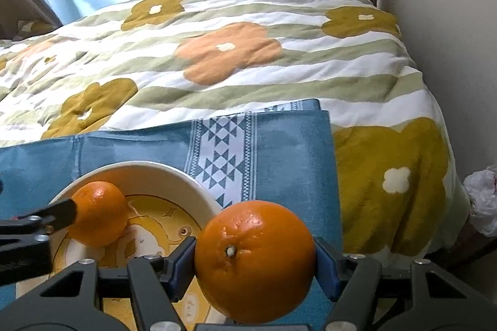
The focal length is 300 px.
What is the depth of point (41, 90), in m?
0.81
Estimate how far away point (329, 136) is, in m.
0.28
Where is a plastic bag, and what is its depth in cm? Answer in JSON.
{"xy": [491, 188], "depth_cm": 50.2}
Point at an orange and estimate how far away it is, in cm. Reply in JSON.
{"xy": [255, 251], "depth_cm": 11.3}
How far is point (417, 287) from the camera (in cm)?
7.0
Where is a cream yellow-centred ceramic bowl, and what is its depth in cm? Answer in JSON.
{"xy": [168, 206], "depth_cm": 25.5}
